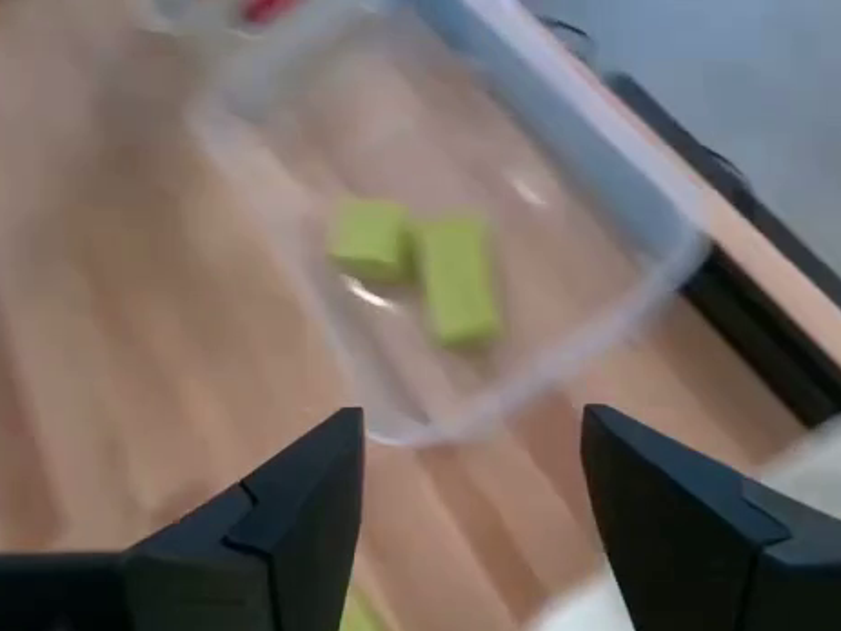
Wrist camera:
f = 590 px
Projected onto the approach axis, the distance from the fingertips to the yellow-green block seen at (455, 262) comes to 0.178 m.
